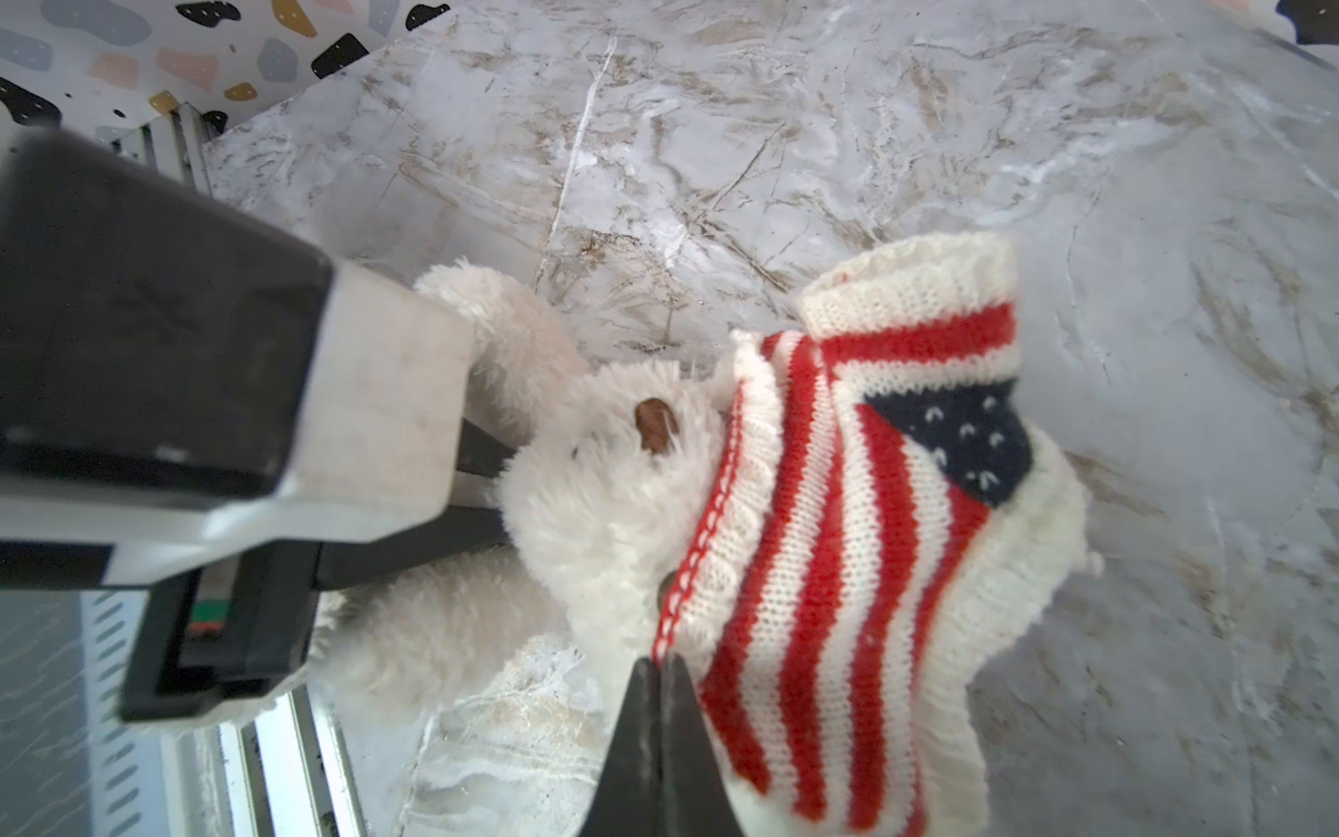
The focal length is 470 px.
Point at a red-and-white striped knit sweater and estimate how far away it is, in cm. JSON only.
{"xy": [890, 538], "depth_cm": 10.4}
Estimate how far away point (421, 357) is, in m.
0.065
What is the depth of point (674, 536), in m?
0.106
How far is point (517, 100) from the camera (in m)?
0.396
